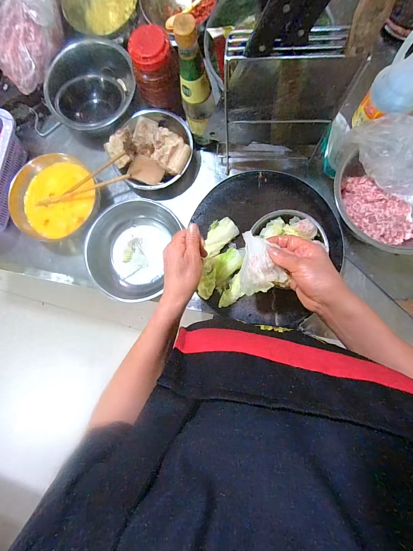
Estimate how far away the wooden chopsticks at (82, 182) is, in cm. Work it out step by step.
Endpoints: (39, 205), (126, 153)
True size ≈ 21.6 cm
Size in pixels = sqrt((126 - 39)^2 + (205 - 153)^2) = 101 px
Focal length ≈ 260 px
Distance from the camera = focal length * true size / size in pixels = 260 * 21.6 / 101 = 55.6 cm
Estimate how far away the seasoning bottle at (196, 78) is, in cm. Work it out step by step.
Endpoints: (179, 13), (207, 144)
True size ≈ 23.9 cm
Size in pixels = sqrt((207 - 179)^2 + (144 - 13)^2) = 134 px
Distance from the camera = focal length * true size / size in pixels = 260 * 23.9 / 134 = 46.4 cm
